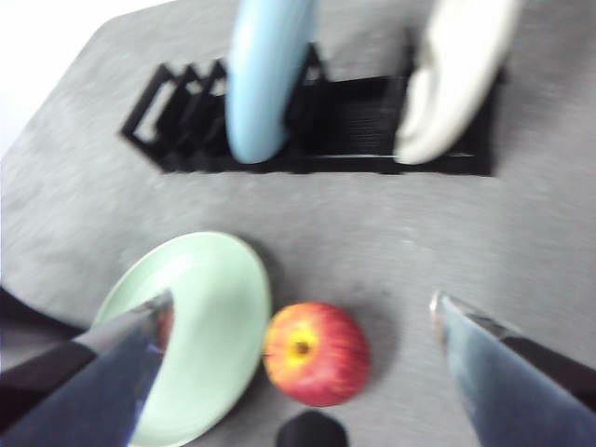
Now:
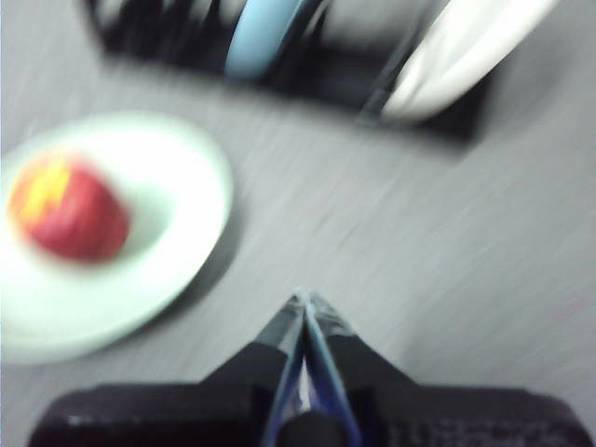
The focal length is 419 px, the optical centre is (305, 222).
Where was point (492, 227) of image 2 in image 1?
[537, 258]
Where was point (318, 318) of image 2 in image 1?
on the gripper
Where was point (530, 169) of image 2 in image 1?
[575, 170]
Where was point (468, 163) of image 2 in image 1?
[502, 183]
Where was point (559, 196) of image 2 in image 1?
out of view
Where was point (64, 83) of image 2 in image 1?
[139, 205]
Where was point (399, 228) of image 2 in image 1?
[437, 282]
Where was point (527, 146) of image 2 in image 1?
[569, 141]
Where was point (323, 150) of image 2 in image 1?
[352, 210]
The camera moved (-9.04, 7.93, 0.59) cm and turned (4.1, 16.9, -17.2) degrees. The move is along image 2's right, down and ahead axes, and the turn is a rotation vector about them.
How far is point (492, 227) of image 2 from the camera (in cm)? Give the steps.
In image 1: (537, 258)
Lens distortion: small
Corrected for the turn = (537, 258) rotated by (-4.1, -16.9, 17.2) degrees = (375, 327)
Shift in x = 375 − 492 = -117 px
Pixels from centre = 375 − 305 = 70 px
Depth = (focal length × move right − pixels from centre × move ahead) ÷ shift = (419 × (-9.04) − 70 × 0.59) ÷ (-117) = (-3787.76 − 41.3) ÷ (-117) = -3829.06 ÷ (-117) = 32.7 cm
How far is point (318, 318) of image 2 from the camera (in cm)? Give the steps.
In image 1: it moves with the camera, so can't triangulate
Depth ≈ 10.9 cm
